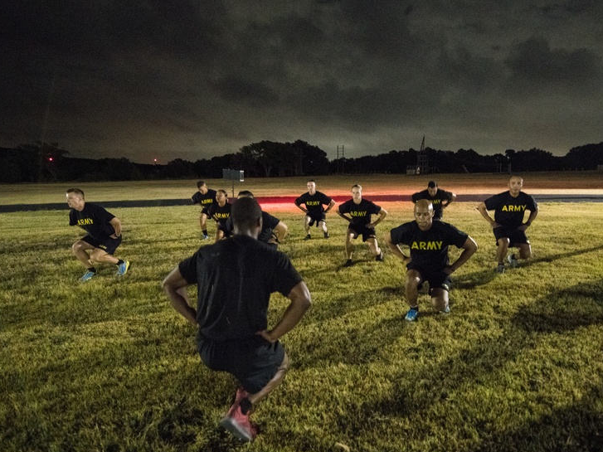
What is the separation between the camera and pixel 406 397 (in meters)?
3.35

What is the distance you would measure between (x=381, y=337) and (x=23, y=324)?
5299mm

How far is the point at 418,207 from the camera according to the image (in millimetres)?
5164

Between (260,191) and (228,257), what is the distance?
4272 cm

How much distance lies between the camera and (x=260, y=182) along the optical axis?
63192 millimetres

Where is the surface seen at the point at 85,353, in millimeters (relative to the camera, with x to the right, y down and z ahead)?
(-2646, 1601, 4722)

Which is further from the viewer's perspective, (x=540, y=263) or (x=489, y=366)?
(x=540, y=263)

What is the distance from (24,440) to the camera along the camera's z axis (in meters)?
3.21

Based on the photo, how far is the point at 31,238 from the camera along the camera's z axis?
44.6 ft

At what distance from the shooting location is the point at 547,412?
2.94 m

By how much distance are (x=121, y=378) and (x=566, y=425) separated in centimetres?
438

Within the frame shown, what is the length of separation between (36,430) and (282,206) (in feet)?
71.8

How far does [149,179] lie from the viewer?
8199 centimetres

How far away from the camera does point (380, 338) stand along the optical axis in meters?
4.58

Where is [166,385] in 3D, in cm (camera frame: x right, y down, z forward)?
(-140, 168, 389)

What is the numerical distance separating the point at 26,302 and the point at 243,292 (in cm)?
598

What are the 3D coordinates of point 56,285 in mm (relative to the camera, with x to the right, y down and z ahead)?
(-4789, 1209, 7657)

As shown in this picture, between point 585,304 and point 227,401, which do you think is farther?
point 585,304

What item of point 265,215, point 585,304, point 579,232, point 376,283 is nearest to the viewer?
point 585,304

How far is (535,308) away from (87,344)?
634 cm

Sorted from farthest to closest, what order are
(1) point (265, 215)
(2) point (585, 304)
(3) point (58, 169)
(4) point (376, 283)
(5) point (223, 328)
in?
(3) point (58, 169), (1) point (265, 215), (4) point (376, 283), (2) point (585, 304), (5) point (223, 328)

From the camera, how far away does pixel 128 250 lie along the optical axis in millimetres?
10703
